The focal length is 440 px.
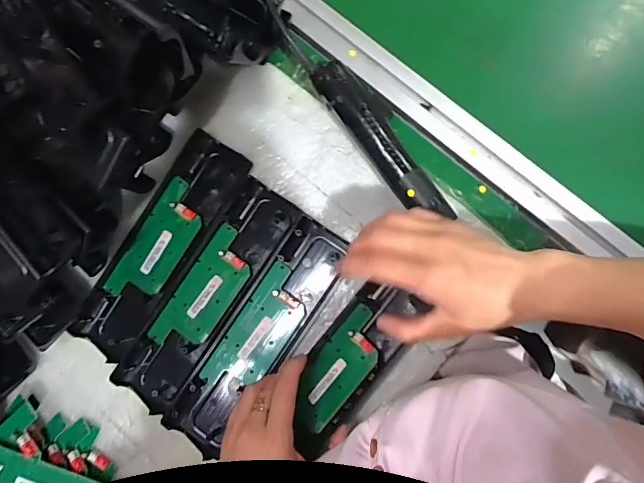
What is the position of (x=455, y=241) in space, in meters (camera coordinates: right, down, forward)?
(0.096, 0.000, 0.312)

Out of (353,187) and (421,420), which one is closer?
(421,420)

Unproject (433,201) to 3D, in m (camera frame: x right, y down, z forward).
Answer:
(0.103, -0.037, 0.403)

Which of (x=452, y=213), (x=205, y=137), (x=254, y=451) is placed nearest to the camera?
(x=254, y=451)

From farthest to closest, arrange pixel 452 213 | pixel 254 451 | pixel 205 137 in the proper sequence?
pixel 205 137 > pixel 452 213 > pixel 254 451

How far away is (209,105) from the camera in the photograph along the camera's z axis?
47.8 centimetres

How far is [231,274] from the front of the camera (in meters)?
0.440

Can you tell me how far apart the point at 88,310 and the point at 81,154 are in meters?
0.178

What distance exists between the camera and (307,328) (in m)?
0.433

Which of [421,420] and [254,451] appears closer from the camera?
[421,420]

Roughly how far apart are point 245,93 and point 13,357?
0.369 meters

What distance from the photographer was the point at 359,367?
1.281ft

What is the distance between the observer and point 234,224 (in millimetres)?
448

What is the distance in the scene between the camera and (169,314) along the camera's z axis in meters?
0.444

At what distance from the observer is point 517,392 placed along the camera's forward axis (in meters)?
0.263

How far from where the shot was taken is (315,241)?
0.440 m

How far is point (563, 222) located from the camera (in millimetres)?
428

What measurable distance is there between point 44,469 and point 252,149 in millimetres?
374

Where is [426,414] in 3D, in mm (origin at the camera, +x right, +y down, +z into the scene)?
(67, 110, 277)

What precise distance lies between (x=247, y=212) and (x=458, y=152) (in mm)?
225

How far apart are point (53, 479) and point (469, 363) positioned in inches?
17.27

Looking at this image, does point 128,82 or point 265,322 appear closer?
point 128,82

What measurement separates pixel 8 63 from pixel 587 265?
467mm
